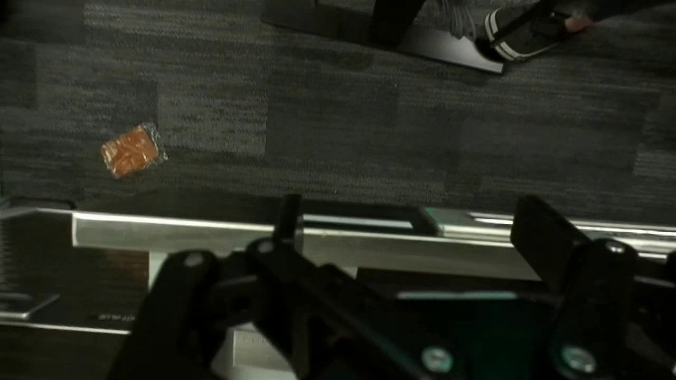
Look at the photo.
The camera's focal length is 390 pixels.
Tell me the distance from the camera to the spot at pixel (174, 264). Tell me briefly.
Maybe 104 mm.
I want to know how far the spot at pixel (412, 358) is from the camera. Tell me briefly.
67 mm from the camera.
Compare the depth of the spot at pixel (490, 310) and the spot at pixel (601, 352); which is closer to the camera? Tell me briefly.
Looks like the spot at pixel (601, 352).
Report the depth value at the spot at pixel (212, 304). Tell me briefly.
About 106 mm from the camera.
I want to know how far the spot at pixel (285, 246) is from the camera. Tell me briefly.
Looks like 115 mm.
How far does the camera sit from the spot at pixel (295, 260)? Tell me briefly.
The spot at pixel (295, 260) sits about 106 mm away.
what's the real distance the spot at pixel (412, 358) to the spot at pixel (490, 310)
Tell me briefly.
It comes to 33 mm.
